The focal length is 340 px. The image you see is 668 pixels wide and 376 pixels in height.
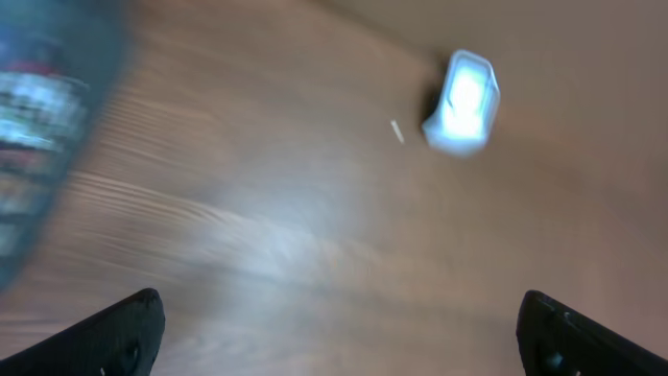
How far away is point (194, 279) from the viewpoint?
1.381 feet

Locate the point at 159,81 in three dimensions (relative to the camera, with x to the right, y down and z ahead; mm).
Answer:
(-235, -142, 447)

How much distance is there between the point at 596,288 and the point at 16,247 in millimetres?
946

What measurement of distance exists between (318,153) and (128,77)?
27.0 centimetres

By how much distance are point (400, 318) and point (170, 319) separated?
32.0 cm

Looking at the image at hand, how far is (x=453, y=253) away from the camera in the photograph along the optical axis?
1.881ft

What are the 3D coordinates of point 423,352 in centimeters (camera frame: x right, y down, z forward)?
(13.5, 25.2, 52.0)

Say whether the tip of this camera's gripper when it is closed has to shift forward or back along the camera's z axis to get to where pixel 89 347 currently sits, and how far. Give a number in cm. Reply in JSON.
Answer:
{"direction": "back", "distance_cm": 2.8}

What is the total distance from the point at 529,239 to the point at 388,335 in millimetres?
347

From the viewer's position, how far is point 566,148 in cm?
73.5

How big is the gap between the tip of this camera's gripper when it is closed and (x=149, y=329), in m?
0.049

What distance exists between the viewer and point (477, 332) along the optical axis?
0.563 metres

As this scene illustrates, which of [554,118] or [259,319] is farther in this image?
[554,118]

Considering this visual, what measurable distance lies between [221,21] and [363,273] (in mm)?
427

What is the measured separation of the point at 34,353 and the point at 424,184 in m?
0.555

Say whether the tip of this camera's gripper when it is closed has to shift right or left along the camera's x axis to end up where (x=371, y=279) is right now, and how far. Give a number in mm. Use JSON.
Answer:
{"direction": "right", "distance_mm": 54}

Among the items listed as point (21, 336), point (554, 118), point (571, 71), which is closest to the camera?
point (21, 336)

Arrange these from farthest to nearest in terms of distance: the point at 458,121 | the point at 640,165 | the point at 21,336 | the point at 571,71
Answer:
the point at 640,165
the point at 571,71
the point at 458,121
the point at 21,336

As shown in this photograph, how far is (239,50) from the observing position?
49.7cm

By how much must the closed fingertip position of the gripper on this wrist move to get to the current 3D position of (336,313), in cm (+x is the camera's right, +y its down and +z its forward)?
(0.2, 14.3, 38.5)

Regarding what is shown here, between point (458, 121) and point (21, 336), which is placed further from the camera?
point (458, 121)

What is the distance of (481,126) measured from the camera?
56.6 centimetres

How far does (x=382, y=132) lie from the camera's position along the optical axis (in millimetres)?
564

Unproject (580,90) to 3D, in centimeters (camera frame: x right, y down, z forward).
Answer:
(47.9, -19.3, 65.6)

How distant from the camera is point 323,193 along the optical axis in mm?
505

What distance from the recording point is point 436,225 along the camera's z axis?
1.874 ft

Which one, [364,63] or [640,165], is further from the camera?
[640,165]
